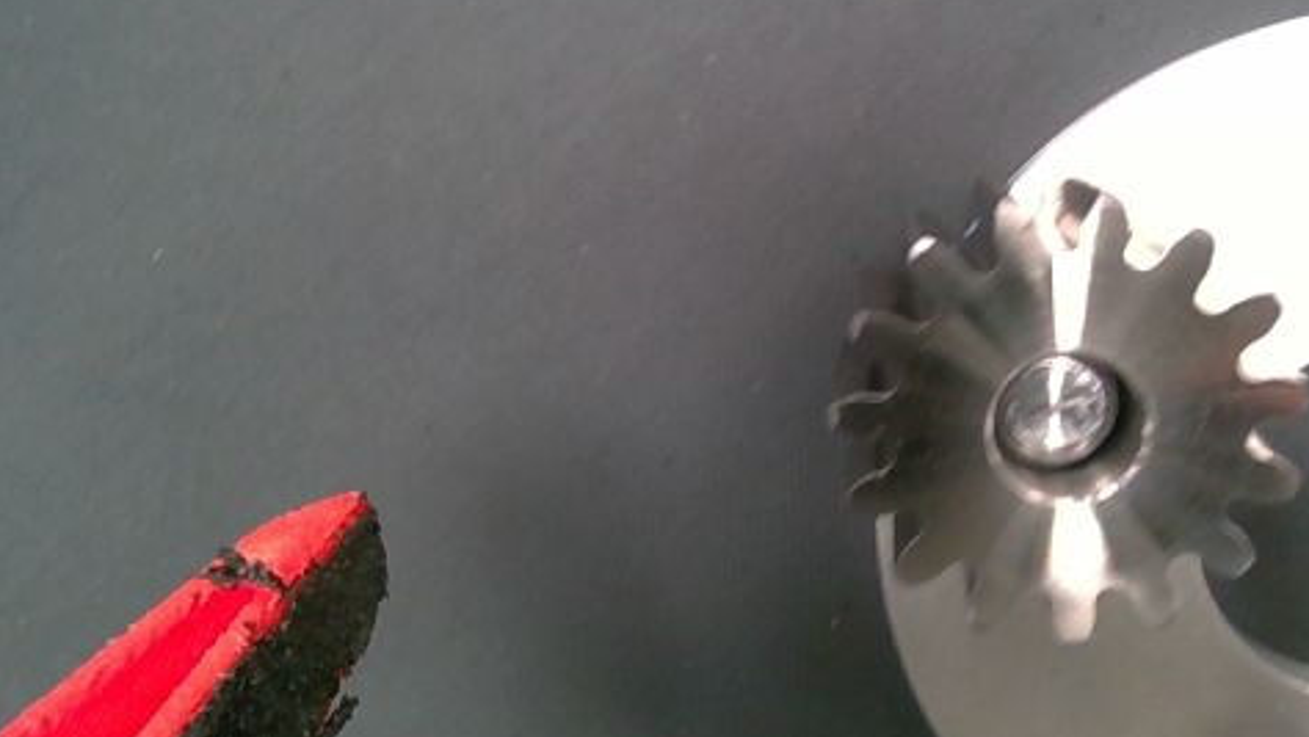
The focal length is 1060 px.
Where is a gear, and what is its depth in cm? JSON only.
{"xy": [1048, 409], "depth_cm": 10.9}
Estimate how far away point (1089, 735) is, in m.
0.144
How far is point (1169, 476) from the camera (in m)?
0.107
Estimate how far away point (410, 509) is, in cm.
15.4
